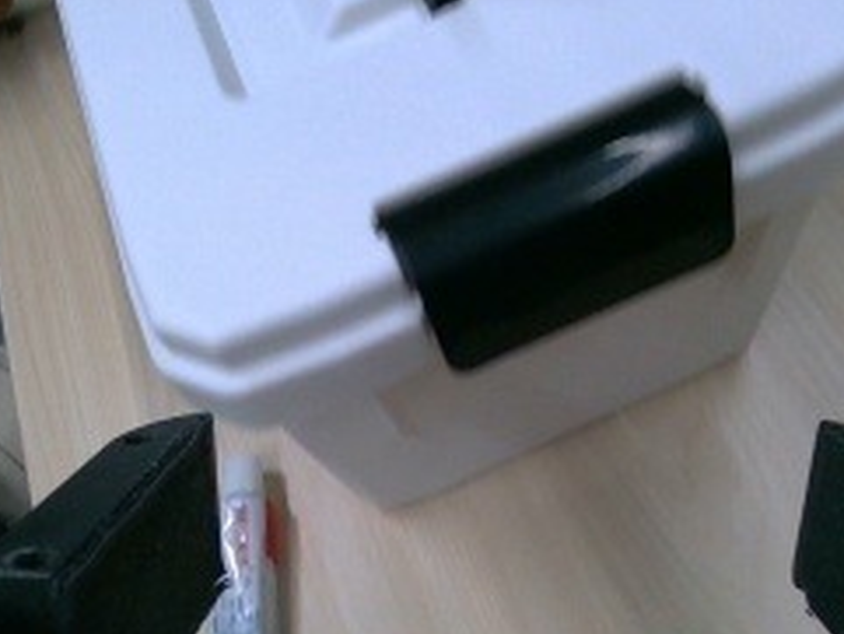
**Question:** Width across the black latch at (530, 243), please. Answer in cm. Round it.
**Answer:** approximately 4 centimetres

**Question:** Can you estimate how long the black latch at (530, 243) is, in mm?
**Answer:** approximately 65 millimetres

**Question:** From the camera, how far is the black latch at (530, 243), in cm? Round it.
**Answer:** approximately 15 centimetres

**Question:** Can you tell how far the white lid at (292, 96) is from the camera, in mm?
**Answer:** approximately 169 millimetres

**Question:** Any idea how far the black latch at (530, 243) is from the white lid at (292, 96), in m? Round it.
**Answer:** approximately 0.07 metres

